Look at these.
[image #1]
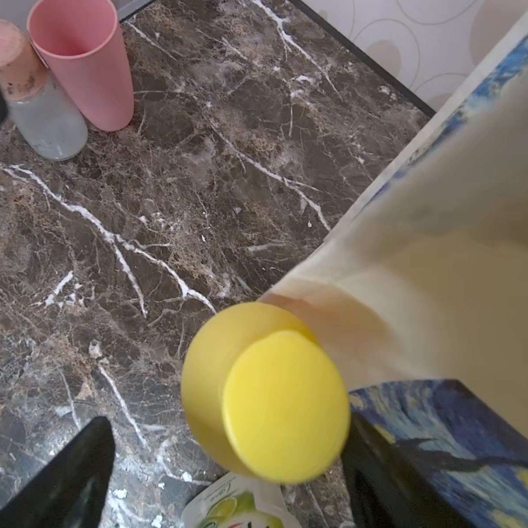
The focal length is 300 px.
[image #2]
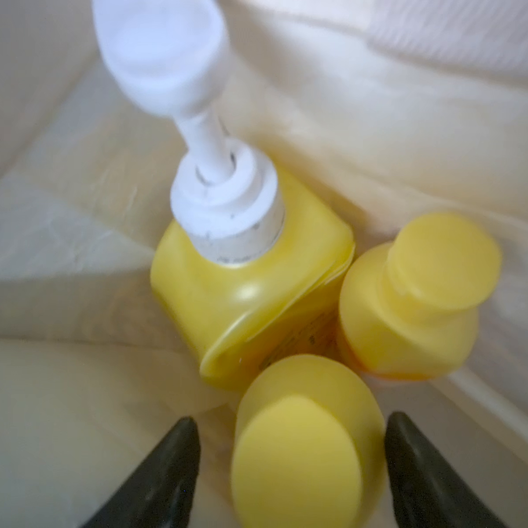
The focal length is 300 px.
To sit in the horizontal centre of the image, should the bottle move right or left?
left

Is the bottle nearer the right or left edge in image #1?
left

